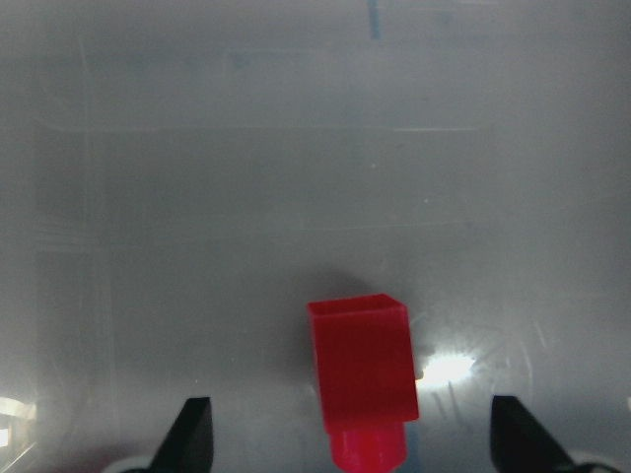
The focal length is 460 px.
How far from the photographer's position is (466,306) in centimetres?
19.3

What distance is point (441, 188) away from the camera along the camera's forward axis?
0.630 ft

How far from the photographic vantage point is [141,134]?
18.1cm

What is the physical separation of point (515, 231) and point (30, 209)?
0.647 ft

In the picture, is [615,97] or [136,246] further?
[615,97]

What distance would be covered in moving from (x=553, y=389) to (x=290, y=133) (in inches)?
6.17

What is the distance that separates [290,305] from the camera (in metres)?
0.186

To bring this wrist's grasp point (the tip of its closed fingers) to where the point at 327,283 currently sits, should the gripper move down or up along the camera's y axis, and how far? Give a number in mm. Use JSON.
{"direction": "up", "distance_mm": 39}

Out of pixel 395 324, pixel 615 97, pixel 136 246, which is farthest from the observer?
pixel 615 97

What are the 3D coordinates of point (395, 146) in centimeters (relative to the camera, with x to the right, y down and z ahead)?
(3.2, -3.7, 19.1)

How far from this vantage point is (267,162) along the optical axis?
0.185 meters

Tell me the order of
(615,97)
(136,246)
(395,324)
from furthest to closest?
(615,97) > (136,246) > (395,324)

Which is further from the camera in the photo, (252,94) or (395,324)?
(252,94)

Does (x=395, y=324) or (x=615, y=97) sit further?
(x=615, y=97)

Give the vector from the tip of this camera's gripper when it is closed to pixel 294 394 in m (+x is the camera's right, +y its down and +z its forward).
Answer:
(-0.022, 0.006, 0.025)

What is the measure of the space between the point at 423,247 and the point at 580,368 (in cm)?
8.7

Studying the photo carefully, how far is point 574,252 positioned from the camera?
198 mm

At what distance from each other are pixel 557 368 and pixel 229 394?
140mm

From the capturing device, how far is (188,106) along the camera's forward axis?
183 mm

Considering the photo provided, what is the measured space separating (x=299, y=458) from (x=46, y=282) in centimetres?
12.2

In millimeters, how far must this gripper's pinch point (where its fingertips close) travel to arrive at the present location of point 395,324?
32

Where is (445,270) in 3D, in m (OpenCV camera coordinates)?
(0.053, 0.015, 0.192)

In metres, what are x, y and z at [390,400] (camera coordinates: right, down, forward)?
(0.024, 0.056, 0.156)

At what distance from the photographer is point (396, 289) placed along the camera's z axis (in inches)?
7.49

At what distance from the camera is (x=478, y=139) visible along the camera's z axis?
0.637 feet

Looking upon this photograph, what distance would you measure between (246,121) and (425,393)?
136 mm

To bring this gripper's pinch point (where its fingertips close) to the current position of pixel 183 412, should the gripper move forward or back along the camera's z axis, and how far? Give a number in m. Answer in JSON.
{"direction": "back", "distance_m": 0.026}
